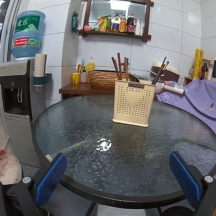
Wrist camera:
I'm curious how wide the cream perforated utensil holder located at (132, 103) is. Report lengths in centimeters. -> About 13 centimeters.
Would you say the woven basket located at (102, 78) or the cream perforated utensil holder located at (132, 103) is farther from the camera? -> The more distant is the woven basket.
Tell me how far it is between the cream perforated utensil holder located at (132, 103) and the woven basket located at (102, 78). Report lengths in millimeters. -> Roughly 609 millimeters.
